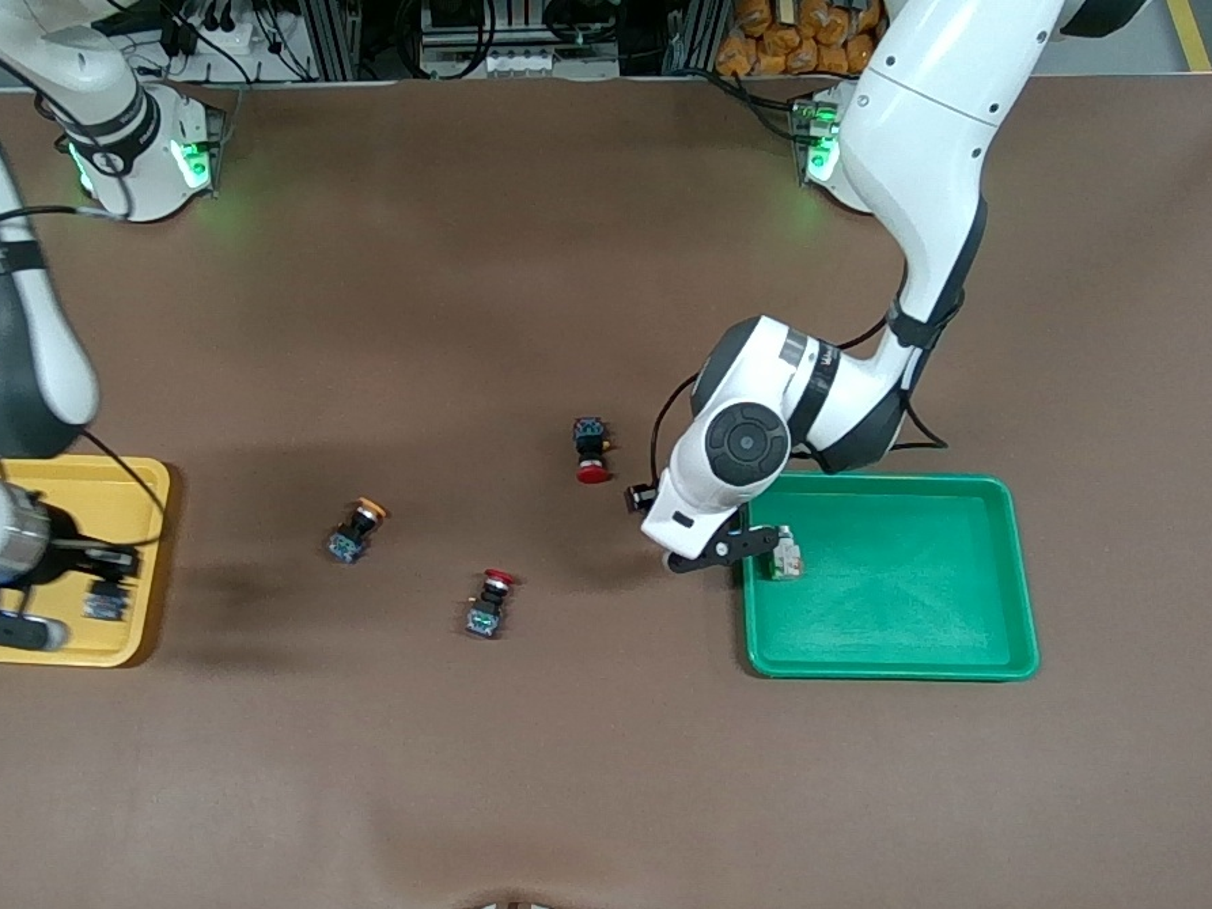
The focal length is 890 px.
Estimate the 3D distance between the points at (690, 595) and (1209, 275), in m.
0.873
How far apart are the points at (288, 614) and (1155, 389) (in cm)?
116.0
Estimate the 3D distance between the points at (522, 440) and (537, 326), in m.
0.173
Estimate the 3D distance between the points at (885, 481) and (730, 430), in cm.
47.0
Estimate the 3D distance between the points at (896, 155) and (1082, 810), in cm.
77.1
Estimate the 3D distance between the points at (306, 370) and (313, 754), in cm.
50.2
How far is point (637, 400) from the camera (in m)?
1.169
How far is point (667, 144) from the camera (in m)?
1.312
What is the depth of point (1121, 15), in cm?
66.1
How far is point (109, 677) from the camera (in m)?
1.052
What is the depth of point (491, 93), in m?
1.338
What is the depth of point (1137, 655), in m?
1.044
